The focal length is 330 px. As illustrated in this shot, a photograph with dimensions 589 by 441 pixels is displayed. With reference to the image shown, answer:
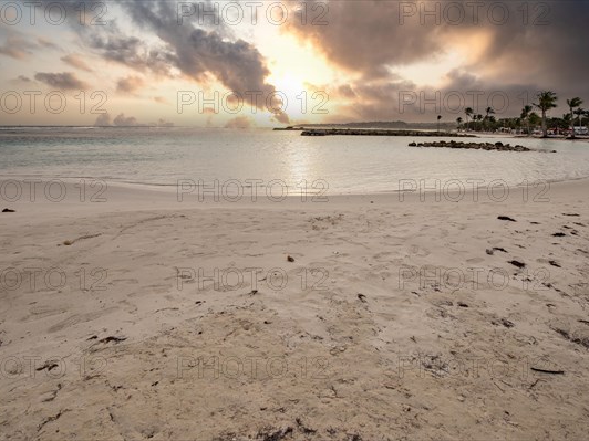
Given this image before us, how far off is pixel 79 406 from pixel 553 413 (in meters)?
4.28

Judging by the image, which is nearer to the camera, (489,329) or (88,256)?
(489,329)

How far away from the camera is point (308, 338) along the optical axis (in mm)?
3940

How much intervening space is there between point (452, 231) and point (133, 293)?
22.1 ft

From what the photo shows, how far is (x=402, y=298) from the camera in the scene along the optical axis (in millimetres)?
4835

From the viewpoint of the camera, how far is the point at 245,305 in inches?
183

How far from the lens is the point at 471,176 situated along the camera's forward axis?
1996cm

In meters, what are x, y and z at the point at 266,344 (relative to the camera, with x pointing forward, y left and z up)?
(3.81, 0.33, -1.44)

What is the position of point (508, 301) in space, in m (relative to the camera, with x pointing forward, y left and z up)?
(4.86, -3.10, -1.17)

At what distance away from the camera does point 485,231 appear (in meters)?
7.70

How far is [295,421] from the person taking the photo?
2.84 metres

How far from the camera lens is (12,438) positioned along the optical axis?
266 centimetres

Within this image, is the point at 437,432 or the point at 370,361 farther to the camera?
the point at 370,361

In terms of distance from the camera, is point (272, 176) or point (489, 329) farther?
point (272, 176)

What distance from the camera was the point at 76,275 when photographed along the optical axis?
560 cm

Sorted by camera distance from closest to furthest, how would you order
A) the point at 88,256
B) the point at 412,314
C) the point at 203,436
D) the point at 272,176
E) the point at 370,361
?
the point at 203,436 < the point at 370,361 < the point at 412,314 < the point at 88,256 < the point at 272,176

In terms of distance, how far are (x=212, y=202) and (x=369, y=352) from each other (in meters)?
9.37

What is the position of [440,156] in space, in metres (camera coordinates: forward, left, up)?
(35.54, -15.49, 6.86)

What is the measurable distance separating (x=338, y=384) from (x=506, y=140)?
87.0 meters

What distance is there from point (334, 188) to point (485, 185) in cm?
746

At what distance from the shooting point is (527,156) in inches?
1349

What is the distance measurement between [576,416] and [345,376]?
2021 millimetres

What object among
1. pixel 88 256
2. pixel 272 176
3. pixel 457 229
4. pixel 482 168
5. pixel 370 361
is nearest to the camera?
pixel 370 361
